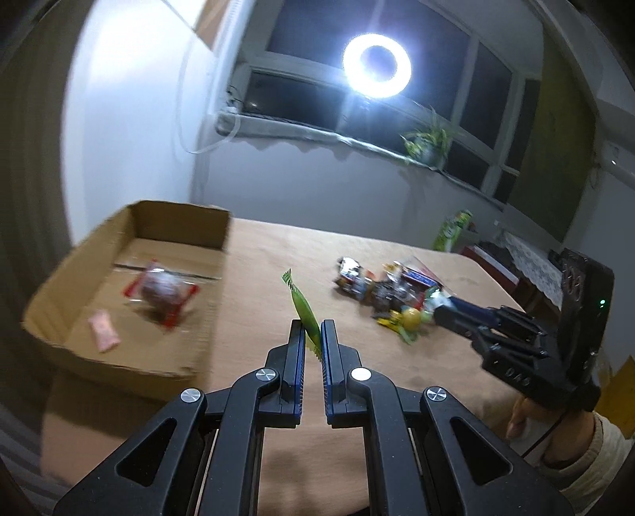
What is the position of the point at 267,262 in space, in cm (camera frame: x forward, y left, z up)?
(35.4, 6.7, 0.2)

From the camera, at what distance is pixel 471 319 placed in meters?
0.17

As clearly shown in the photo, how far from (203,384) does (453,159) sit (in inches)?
87.87

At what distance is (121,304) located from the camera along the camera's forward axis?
0.669ft

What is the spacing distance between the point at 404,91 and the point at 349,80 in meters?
0.93

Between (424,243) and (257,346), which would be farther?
(424,243)

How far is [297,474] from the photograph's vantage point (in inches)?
5.09

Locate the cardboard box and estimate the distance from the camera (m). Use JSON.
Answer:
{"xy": [119, 357], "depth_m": 0.155}

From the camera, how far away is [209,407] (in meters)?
0.06

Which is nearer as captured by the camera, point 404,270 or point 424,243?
point 404,270

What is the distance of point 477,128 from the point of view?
60.67 inches

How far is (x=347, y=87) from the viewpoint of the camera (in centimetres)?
128.2

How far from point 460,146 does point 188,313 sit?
7.393 feet

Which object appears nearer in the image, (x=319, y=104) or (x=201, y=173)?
(x=201, y=173)

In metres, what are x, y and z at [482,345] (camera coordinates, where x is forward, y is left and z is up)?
(0.141, -0.125, -0.060)

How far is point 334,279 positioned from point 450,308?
199 millimetres

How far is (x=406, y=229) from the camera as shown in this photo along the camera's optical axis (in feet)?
3.47

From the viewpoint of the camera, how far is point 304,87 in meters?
1.27

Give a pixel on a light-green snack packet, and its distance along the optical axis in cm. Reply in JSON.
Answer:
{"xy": [304, 314], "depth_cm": 11.8}
